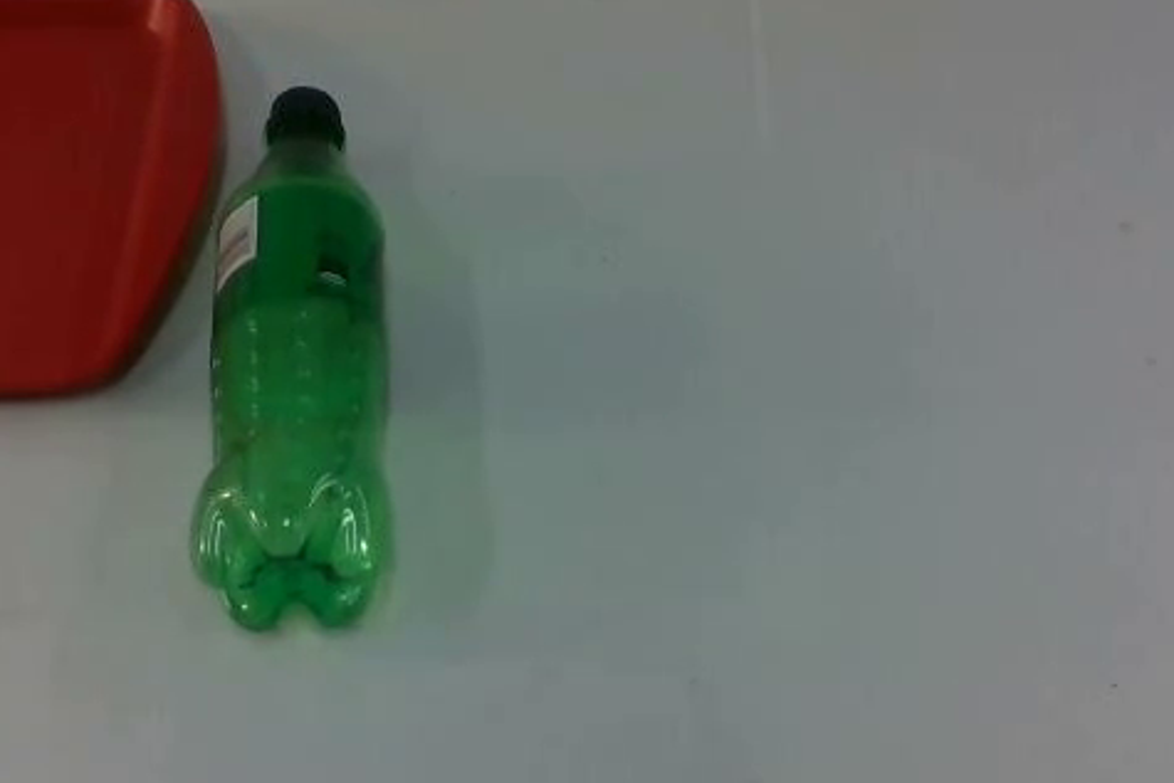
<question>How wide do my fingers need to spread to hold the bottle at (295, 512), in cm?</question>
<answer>5.8 centimetres</answer>
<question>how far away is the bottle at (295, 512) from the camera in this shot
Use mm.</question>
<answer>450 millimetres</answer>
